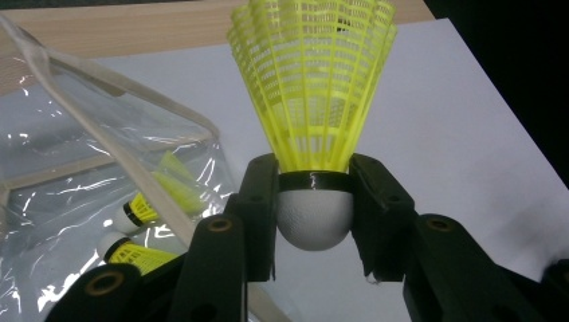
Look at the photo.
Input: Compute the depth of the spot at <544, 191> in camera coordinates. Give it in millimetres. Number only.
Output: 482
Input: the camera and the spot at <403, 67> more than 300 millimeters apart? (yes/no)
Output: yes
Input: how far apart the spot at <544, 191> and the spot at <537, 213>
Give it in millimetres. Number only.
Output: 52
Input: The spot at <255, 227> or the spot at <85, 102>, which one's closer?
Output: spot at <255, 227>
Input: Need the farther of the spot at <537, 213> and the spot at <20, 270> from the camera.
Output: spot at <537, 213>
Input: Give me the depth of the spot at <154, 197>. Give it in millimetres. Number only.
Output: 121
